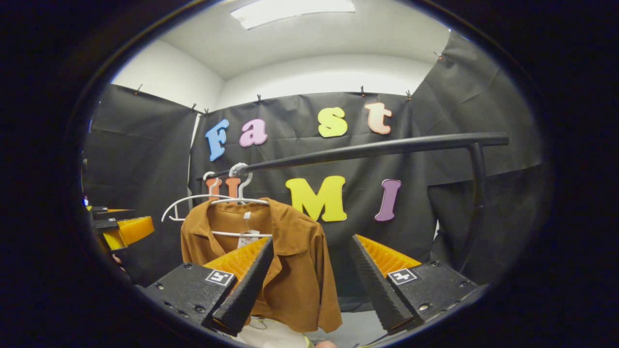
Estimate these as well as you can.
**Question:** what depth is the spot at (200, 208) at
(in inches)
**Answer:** 11.9 inches

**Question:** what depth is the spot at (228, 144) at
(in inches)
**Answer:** 38.6 inches

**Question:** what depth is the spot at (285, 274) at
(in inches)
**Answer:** 11.9 inches

